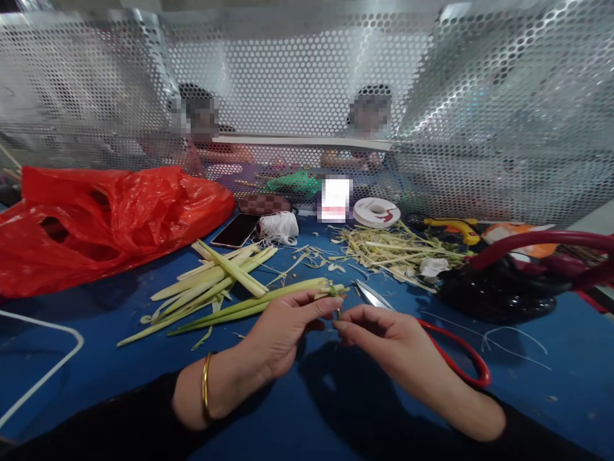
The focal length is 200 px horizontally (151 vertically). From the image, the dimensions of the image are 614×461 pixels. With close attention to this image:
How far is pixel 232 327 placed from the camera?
0.945ft

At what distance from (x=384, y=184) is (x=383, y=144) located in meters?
0.142

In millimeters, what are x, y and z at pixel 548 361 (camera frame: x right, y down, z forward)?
(323, 237, 304)

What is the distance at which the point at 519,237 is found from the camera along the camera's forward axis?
27.3 cm

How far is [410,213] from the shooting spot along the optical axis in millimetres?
570

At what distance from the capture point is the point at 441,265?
39.1 centimetres

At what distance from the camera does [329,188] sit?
53.2 centimetres

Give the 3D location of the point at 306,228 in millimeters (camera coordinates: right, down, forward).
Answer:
(-5, -9, 537)

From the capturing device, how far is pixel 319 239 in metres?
0.500

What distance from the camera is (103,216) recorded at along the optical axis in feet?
0.907

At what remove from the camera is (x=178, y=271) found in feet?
1.231

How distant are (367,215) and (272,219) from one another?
23.1cm

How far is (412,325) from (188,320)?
0.988 ft

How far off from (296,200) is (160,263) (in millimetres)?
416

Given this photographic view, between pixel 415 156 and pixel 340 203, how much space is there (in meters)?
0.234

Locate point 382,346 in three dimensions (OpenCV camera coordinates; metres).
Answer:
(0.068, 0.141, 0.190)

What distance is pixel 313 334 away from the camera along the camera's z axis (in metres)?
0.291
